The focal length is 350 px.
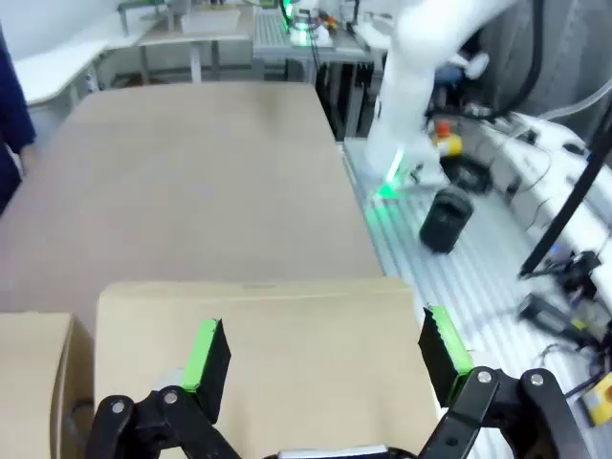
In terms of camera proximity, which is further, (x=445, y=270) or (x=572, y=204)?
(x=445, y=270)

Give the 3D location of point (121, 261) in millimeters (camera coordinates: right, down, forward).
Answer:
(-234, 34, 399)

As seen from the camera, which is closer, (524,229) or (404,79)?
(404,79)

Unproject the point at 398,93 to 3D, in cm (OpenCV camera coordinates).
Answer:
(19.1, -29.3, 66.1)

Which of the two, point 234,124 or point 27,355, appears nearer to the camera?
point 27,355

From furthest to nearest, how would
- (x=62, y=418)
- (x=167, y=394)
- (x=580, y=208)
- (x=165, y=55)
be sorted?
(x=165, y=55) → (x=580, y=208) → (x=62, y=418) → (x=167, y=394)

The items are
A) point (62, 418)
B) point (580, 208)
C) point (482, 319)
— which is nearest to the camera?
point (62, 418)

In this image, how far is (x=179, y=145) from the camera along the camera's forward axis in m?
0.58

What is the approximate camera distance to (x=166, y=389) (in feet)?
0.30

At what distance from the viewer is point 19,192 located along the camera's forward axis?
0.46m

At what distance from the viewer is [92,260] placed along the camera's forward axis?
0.39m

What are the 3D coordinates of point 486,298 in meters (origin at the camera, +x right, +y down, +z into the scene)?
(0.347, 0.124, 0.600)

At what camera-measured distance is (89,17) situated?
2.11m

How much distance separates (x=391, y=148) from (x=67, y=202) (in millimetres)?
657

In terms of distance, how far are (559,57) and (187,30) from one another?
2765 mm

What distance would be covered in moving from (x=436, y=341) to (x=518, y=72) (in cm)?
348.9

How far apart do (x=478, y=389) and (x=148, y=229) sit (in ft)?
1.48

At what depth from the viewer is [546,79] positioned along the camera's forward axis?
2.24 m

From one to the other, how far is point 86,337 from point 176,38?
1.53m

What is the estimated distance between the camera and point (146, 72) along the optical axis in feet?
7.05

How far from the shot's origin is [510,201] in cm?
80.7

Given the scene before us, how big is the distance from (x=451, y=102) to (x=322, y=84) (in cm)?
94.5

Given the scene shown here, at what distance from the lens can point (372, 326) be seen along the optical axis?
0.951 ft
